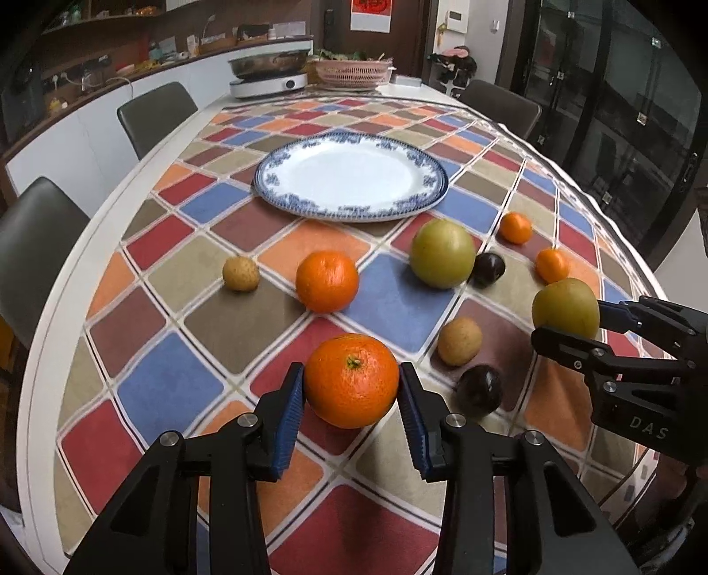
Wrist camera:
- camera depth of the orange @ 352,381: 9.4 cm.
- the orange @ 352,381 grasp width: 3.6 cm.
